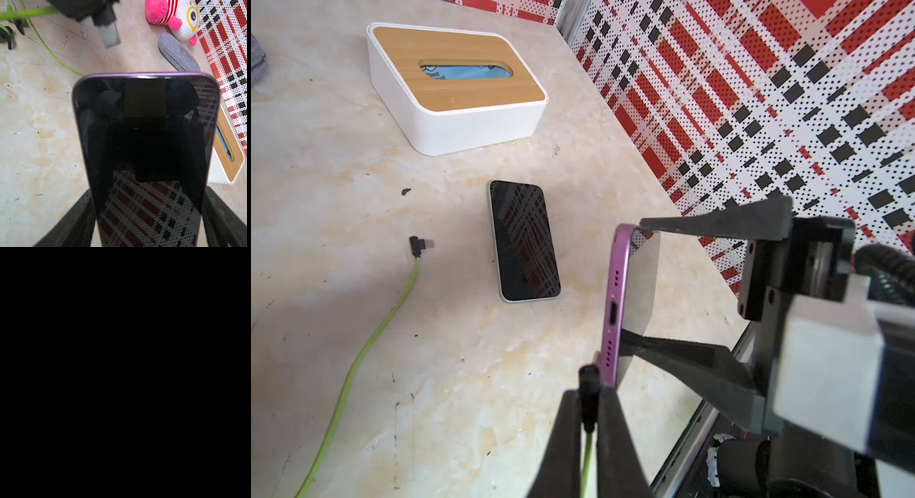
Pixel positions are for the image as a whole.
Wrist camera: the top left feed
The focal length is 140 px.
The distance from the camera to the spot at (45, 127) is 0.23 m.
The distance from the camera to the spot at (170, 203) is 0.08 m.
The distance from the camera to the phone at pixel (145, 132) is 0.08 m.
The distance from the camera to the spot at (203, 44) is 0.55 m.
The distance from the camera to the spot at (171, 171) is 0.08 m.
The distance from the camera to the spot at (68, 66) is 0.27 m.
